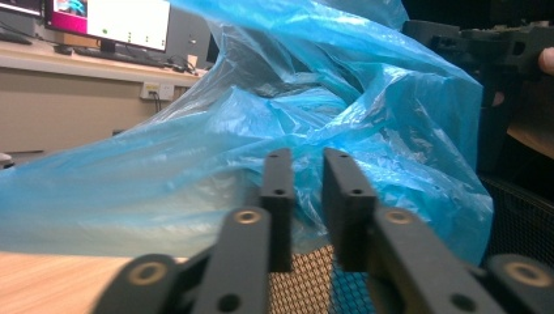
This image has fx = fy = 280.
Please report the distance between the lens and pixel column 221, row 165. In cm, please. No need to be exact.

13

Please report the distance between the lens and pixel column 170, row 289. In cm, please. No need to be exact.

5

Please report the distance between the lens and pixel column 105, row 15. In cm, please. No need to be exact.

154

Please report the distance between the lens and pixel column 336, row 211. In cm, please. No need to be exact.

8

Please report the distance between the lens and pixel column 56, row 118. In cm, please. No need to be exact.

126

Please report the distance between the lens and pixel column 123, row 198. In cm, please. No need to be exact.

12

